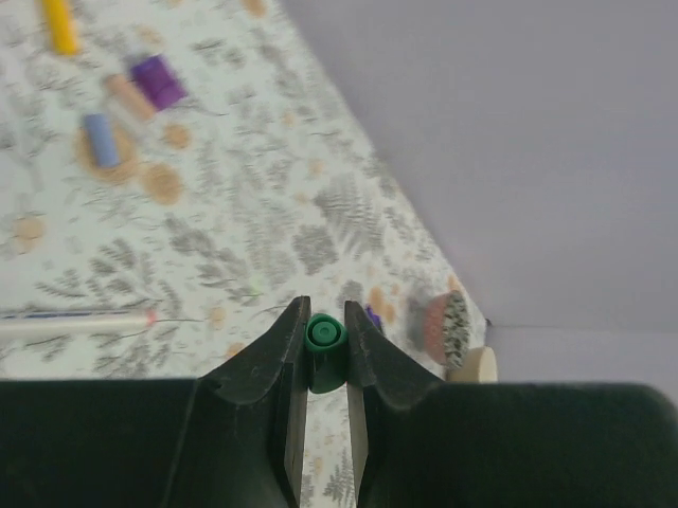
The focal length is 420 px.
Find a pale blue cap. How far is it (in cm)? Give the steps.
Location: (101, 139)
Endpoints: (93, 114), (109, 168)
Size in pixels = √((109 − 93)² + (168 − 114)²) = 56 px
True size ≈ 3.3 cm
Depth = focal length × true size / size in pixels = 420 × 3.3 / 56 = 24.8 cm
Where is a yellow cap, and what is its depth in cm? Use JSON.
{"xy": [58, 23], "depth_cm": 22.8}
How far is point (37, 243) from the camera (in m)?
0.22
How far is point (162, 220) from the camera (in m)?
0.28
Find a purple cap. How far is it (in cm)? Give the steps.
Location: (157, 82)
Endpoints: (142, 92), (172, 72)
Size in pixels = √((172 − 142)² + (92 − 72)²) = 36 px
True size ≈ 2.4 cm
Depth = focal length × true size / size in pixels = 420 × 2.4 / 36 = 28.0 cm
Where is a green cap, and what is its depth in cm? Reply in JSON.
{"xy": [325, 341], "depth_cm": 11.7}
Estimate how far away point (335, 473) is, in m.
0.44
